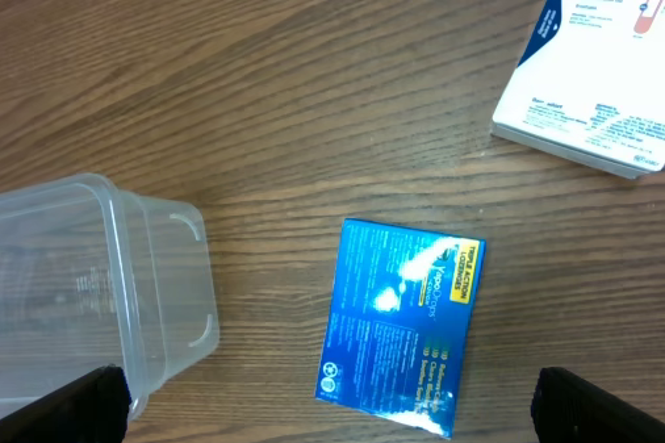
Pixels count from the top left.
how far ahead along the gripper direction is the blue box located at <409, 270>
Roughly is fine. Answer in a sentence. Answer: Counting only the direction the gripper points, the blue box located at <409, 270> is ahead of the jaw tips by 0.14 metres.
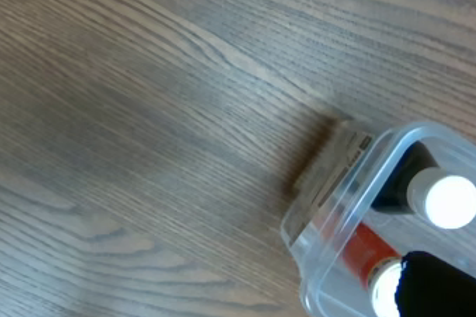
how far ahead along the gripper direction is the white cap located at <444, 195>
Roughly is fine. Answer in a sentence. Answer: Counting only the direction the gripper points, the white cap located at <444, 195> is ahead of the jaw tips by 0.12 metres.
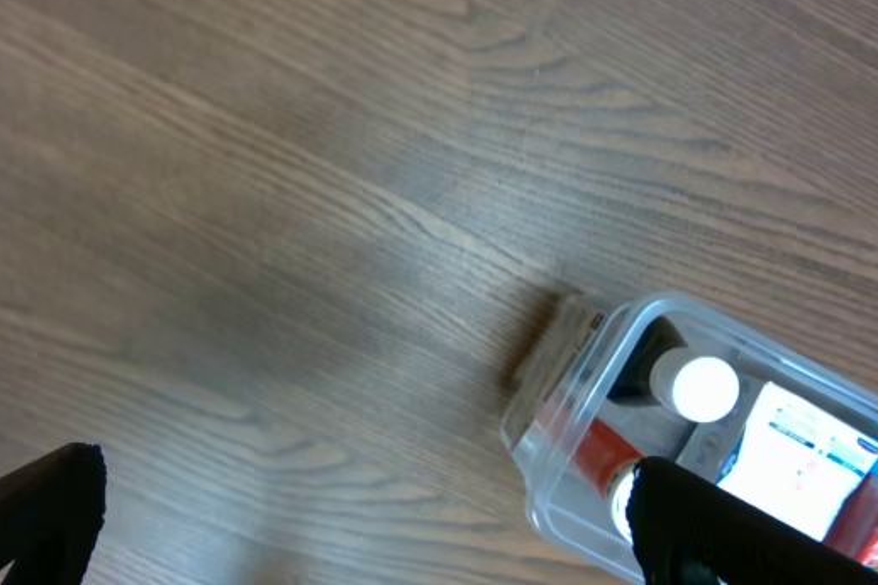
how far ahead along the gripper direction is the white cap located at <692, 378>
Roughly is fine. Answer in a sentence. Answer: Counting only the direction the gripper points, the white cap located at <692, 378> is ahead of the jaw tips by 0.12 metres.
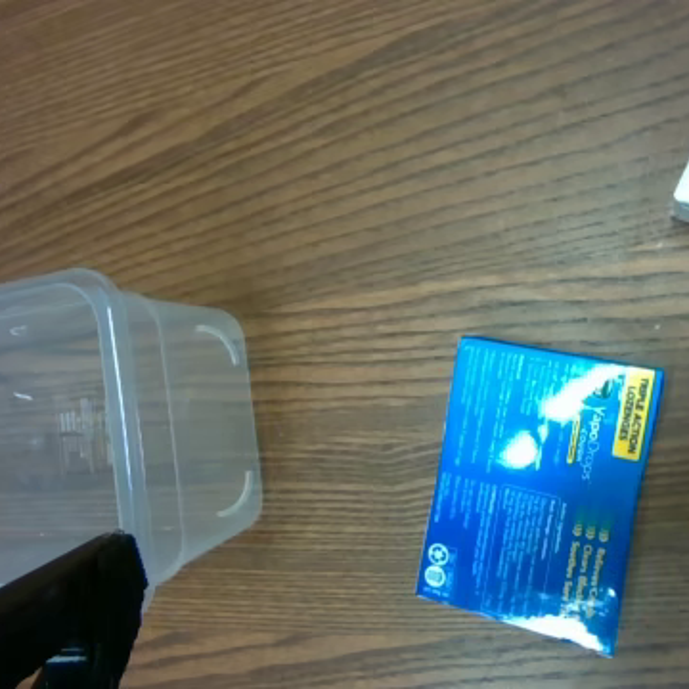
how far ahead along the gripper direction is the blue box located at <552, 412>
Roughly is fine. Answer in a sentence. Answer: Counting only the direction the gripper points, the blue box located at <552, 412> is ahead of the jaw tips by 0.14 metres.
